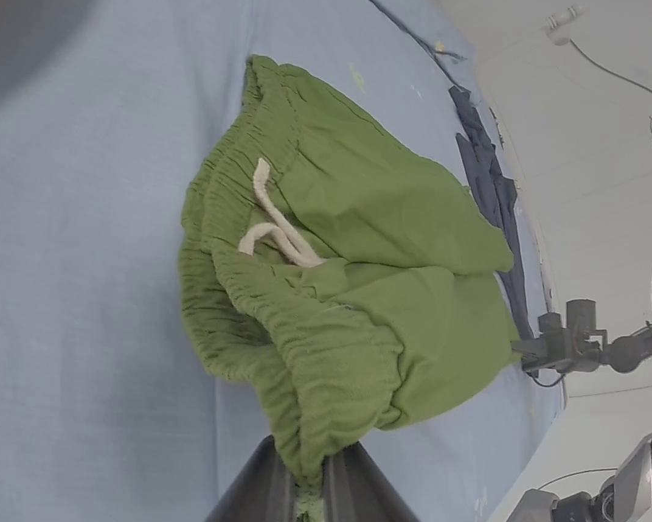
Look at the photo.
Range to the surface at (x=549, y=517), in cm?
about 36.0 cm

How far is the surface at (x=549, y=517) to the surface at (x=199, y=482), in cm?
about 58.4 cm

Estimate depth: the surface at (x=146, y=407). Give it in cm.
about 11.8 cm

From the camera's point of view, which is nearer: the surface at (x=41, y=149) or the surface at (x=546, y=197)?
the surface at (x=41, y=149)

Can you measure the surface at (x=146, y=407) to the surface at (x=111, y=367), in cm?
about 2.3 cm

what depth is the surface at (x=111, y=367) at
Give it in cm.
about 11.3 cm

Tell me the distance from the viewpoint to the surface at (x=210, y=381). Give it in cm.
about 14.3 cm

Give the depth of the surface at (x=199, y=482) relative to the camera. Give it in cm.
about 12.2 cm

